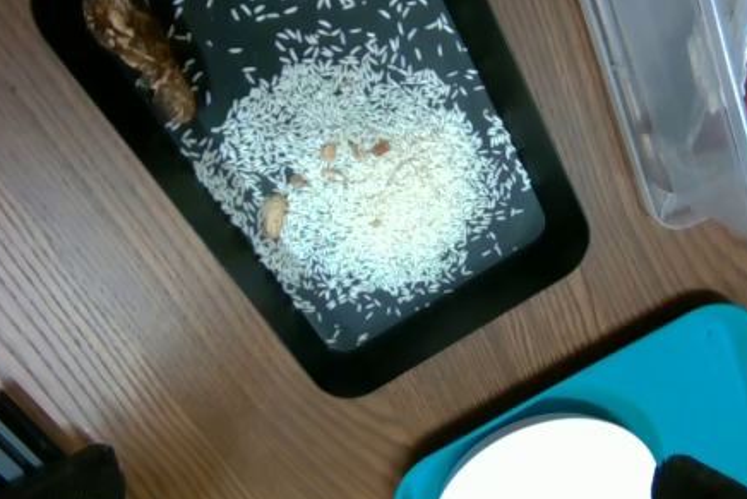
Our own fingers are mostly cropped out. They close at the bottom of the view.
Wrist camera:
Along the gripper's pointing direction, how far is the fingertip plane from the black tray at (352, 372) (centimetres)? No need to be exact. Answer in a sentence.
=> The remaining forward travel before the fingers are even with the black tray at (352, 372) is 23 cm.
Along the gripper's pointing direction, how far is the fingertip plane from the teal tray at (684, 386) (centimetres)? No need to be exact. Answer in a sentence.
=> The remaining forward travel before the fingers are even with the teal tray at (684, 386) is 28 cm.
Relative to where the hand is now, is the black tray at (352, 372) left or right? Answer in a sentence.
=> With respect to the fingers, the black tray at (352, 372) is located on the left.
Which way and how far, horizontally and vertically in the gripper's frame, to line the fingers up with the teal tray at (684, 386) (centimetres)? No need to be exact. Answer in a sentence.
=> The alignment correction needed for the teal tray at (684, 386) in the gripper's own frame is 23 cm right and 19 cm down.
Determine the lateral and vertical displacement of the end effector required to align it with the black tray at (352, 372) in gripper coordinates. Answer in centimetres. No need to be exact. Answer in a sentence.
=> In the gripper frame, pointing the fingers straight at the black tray at (352, 372) calls for a shift of 3 cm left and 14 cm down.
